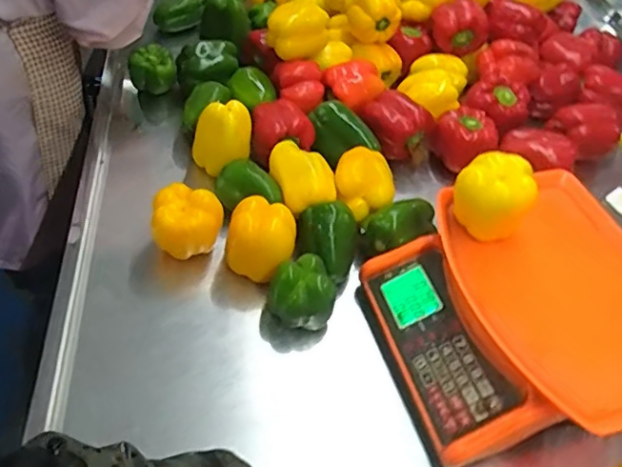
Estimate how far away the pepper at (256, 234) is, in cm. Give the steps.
Endpoints: (258, 195), (258, 284)
Actual span ≈ 11.1 cm
Apparent span = 284 - 195 = 89 px
Focal length ≈ 550 px
Distance from the camera = focal length · actual span / apparent span = 550 · 11.1 / 89 = 68.6 cm
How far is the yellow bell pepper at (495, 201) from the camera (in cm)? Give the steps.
Endpoints: (495, 150), (495, 240)
Actual span ≈ 9.9 cm
Apparent span = 240 - 150 = 90 px
Distance from the camera = focal length · actual span / apparent span = 550 · 9.9 / 90 = 60.5 cm
